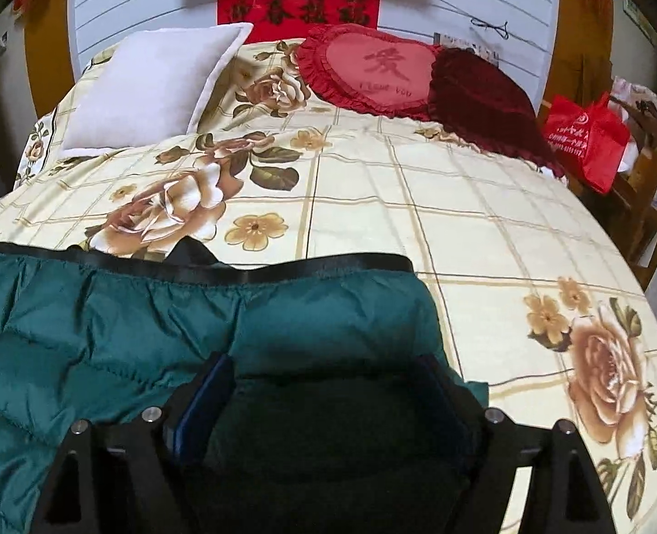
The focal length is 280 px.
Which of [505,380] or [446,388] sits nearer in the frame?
[446,388]

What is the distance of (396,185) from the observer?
0.985 ft

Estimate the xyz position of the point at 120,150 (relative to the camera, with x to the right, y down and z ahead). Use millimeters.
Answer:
(-402, -235, 398)

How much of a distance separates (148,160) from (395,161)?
0.371 m

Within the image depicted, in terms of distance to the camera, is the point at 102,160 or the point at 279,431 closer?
the point at 279,431

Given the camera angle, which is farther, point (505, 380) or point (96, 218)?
point (96, 218)

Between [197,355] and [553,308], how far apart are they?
0.925 feet

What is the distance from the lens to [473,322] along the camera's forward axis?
0.179 metres

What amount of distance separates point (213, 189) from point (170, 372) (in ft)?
0.706

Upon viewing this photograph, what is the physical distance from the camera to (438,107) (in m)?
0.603

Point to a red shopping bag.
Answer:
[585,141]

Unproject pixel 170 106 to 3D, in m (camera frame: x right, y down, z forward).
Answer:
(-0.308, -0.326, 0.421)

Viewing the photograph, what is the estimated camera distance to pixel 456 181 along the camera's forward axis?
1.067 ft

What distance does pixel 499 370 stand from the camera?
0.499 ft

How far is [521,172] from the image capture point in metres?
0.402

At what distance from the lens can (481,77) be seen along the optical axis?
607mm

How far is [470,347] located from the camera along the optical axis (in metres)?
0.165

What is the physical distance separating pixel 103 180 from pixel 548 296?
23.59 inches
